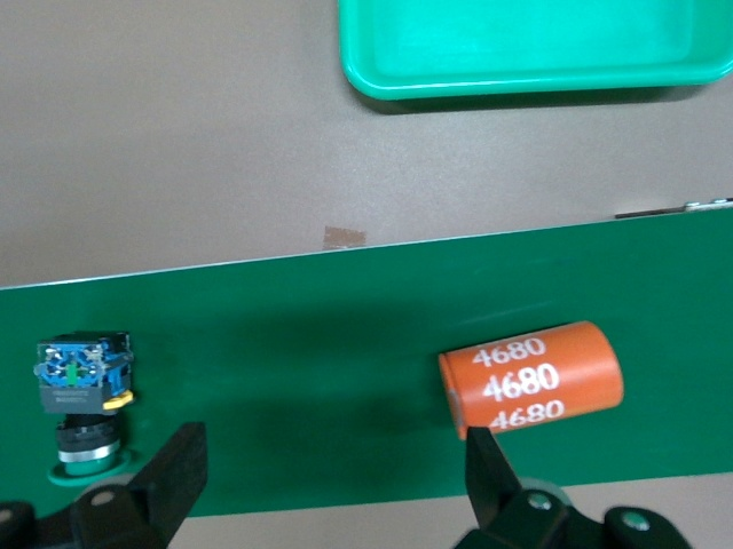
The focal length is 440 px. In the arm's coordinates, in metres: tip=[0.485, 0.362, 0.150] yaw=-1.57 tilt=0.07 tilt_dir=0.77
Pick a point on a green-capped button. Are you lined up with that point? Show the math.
Green-capped button: at (79, 395)
Spot straight below the gripper: (356, 372)
Offset right in the picture ≈ -0.147 m
Offset up in the picture ≈ -0.006 m
Picture right, in the arm's axes = (cos(yaw), sin(yaw)) = (cos(-1.57), sin(-1.57)) = (0.001, -1.000)
Picture up, in the arm's axes = (-sin(yaw), cos(yaw)) = (1.000, 0.001)
Move = offset right × picture right + offset up × picture up = -0.147 × (0.001, -1.000) + (-0.006) × (1.000, 0.001) = (-0.006, 0.147) m
Target = tip + move = (0.485, 0.362) + (-0.006, 0.147) = (0.479, 0.509) m
Distance to move = √((-0.006)² + 0.147²) = 0.147 m
Lined up (within 0.02 m)? 0.147 ≥ 0.02, so no
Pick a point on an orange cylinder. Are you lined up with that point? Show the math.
Orange cylinder: at (533, 376)
Spot straight below the gripper: (356, 372)
Offset right in the picture ≈ 0.089 m
Offset up in the picture ≈ 0.005 m
Picture right, in the arm's axes = (cos(yaw), sin(yaw)) = (cos(-1.57), sin(-1.57)) = (0.001, -1.000)
Picture up, in the arm's axes = (-sin(yaw), cos(yaw)) = (1.000, 0.001)
Move = offset right × picture right + offset up × picture up = 0.089 × (0.001, -1.000) + 0.005 × (1.000, 0.001) = (0.005, -0.089) m
Target = tip + move = (0.485, 0.362) + (0.005, -0.089) = (0.490, 0.273) m
Distance to move = √(0.005² + (-0.089)²) = 0.089 m
Lined up (within 0.02 m)? 0.089 ≥ 0.02, so no
